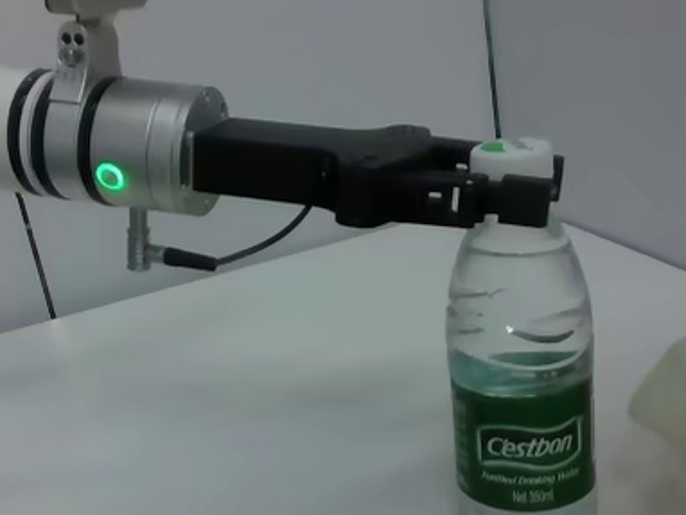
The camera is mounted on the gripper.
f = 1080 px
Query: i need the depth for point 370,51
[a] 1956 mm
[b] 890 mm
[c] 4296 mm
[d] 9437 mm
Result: [b] 890 mm
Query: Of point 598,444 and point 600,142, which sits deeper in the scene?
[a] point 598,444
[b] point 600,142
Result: [b] point 600,142
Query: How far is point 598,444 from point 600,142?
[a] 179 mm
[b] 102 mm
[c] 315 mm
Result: [c] 315 mm
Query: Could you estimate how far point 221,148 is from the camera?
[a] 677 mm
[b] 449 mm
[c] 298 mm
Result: [b] 449 mm
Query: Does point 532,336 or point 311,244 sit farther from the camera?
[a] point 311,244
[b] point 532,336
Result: [a] point 311,244
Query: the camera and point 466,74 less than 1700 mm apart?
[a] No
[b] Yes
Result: [b] Yes
